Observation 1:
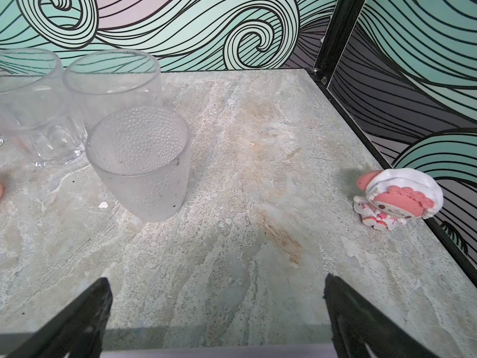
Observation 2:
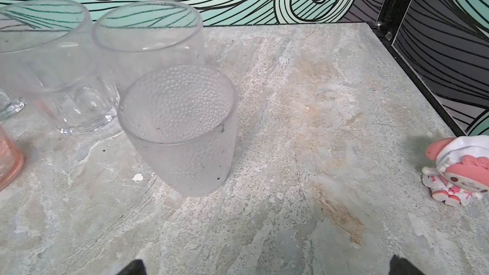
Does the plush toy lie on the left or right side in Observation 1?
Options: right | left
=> right
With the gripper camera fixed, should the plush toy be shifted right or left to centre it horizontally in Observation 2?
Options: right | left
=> left
